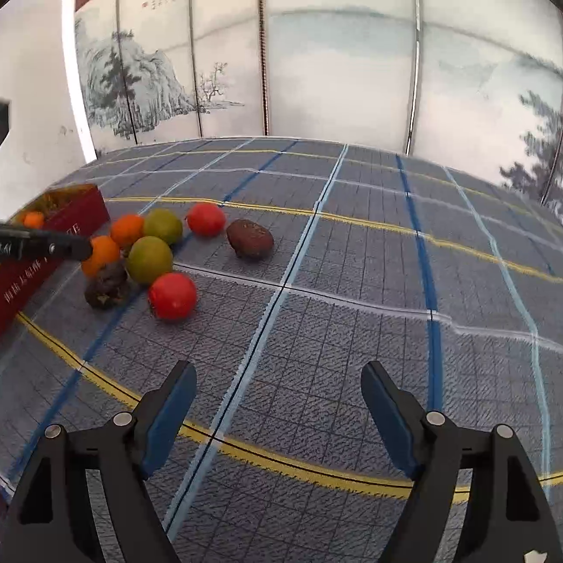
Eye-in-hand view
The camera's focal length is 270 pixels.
Tell me how wide the dark fruit at (252, 241) is. Answer in millimeters. Roughly is fine.

35 millimeters

Could you tell me how far apart the orange at (105, 251) and the dark fruit at (252, 241) really are? Answer in millimeters. Roughly is fine.

132 millimeters

Camera distance of the dark fruit at (252, 241)? Answer in millimeters. Roughly is fine.

192 millimeters

What's the depth of the orange at (105, 251) in this frame? Answer in millimeters. Roughly is fine.

195 millimeters

